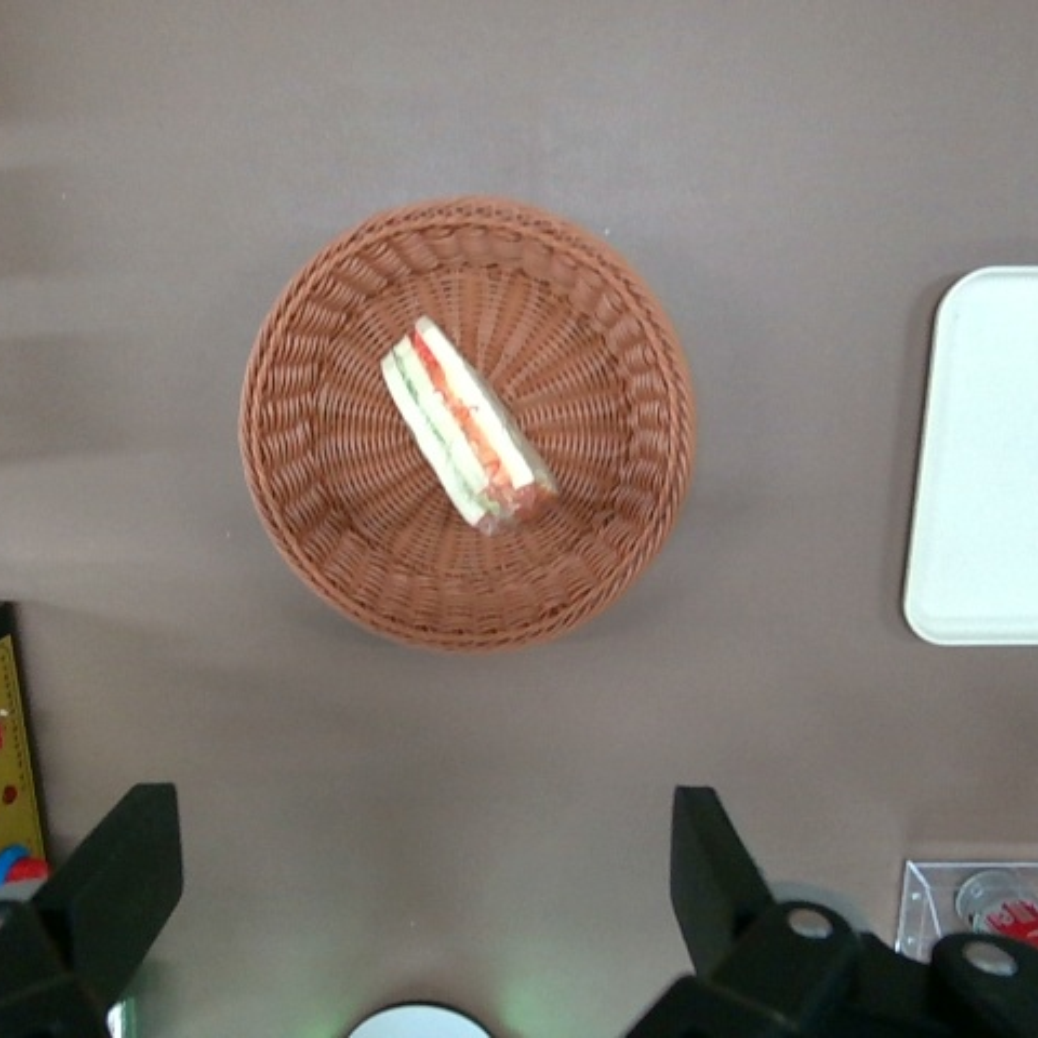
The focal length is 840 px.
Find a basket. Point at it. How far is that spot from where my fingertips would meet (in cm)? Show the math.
Where the fingertips would meet: pixel (432, 798), depth ≈ 16.3 cm
Basket: pixel (303, 507), depth ≈ 57.7 cm
Ahead = object depth − fingertip depth = 57.7 − 16.3 = 41.4 cm
Right of the fingertips ≈ -11.9 cm
Down from the fingertips ≈ -6.8 cm
Straight-line distance = √(ahead² + right² + down²) = √(41.4² + (-11.9)² + (-6.8)²) = 43.6 cm
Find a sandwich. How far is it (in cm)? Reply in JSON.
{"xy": [463, 424], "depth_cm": 49.4}
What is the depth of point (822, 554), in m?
0.61
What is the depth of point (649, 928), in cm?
69.0
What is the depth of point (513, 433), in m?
0.50
